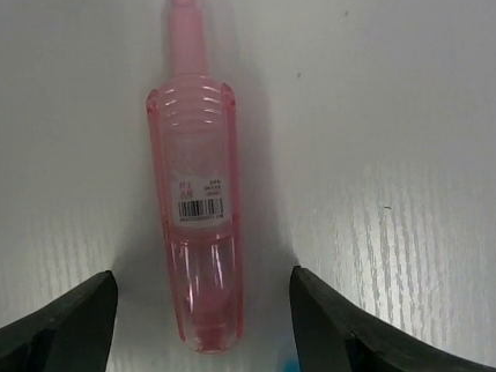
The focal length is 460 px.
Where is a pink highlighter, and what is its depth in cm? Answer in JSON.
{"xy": [199, 229], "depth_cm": 14.1}
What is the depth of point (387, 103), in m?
0.14
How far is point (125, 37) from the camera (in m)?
0.14
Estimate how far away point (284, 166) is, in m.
0.14
